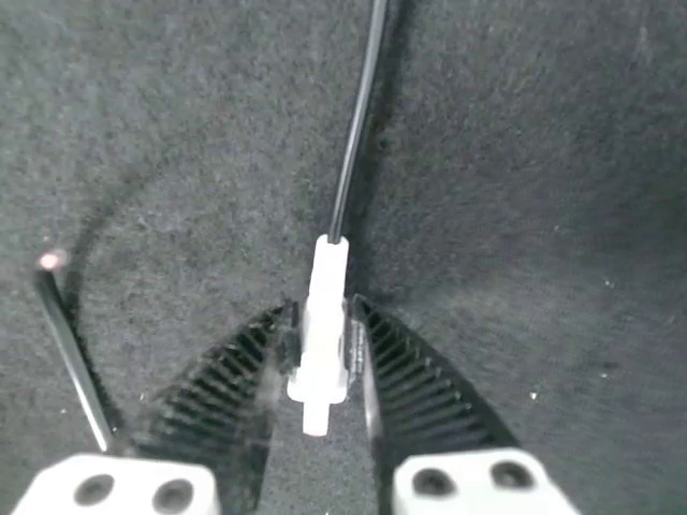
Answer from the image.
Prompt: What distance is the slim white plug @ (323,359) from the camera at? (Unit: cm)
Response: Estimated at 12.3 centimeters.

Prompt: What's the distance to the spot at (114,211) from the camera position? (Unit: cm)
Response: Roughly 12.0 centimeters from the viewpoint.

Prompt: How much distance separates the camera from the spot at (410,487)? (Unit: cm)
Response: I'd say 7.3 centimeters.

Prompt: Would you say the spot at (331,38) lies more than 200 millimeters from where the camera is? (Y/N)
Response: N

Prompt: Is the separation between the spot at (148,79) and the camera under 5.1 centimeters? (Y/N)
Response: N

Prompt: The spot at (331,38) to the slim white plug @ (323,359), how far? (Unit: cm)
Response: About 7.5 centimeters, straight-line.

